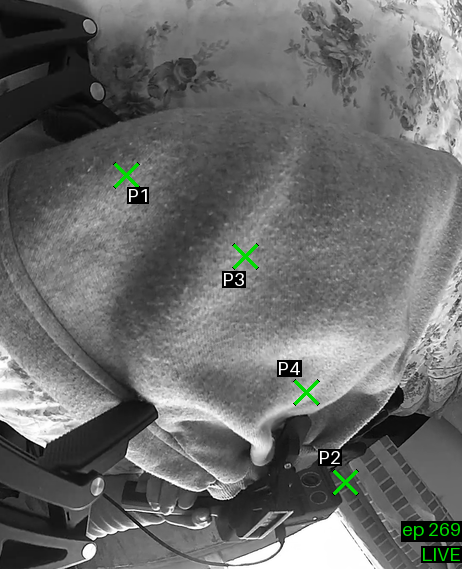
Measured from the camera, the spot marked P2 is sixty-three centimetres away.
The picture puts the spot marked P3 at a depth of eight centimetres.
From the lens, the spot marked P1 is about six centimetres away.
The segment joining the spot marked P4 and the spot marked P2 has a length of eighty-four centimetres.
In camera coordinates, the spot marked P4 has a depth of twelve centimetres.
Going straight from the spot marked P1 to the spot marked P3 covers four centimetres.
